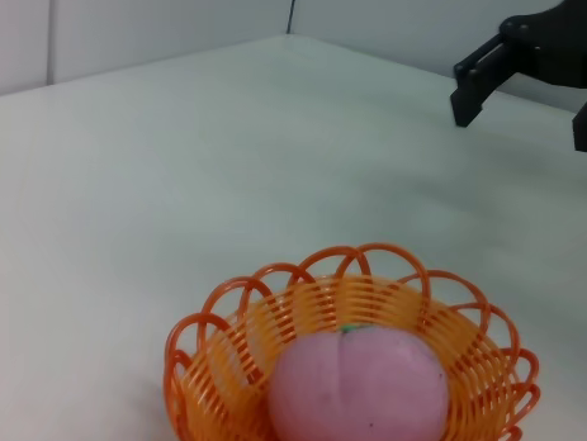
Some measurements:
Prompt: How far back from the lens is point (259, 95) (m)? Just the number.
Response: 0.662

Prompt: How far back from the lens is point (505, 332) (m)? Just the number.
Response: 0.390

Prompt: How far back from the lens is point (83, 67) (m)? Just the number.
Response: 0.614

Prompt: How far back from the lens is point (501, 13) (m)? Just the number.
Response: 0.778

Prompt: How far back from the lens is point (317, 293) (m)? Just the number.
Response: 0.321

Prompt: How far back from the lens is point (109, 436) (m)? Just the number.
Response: 0.283

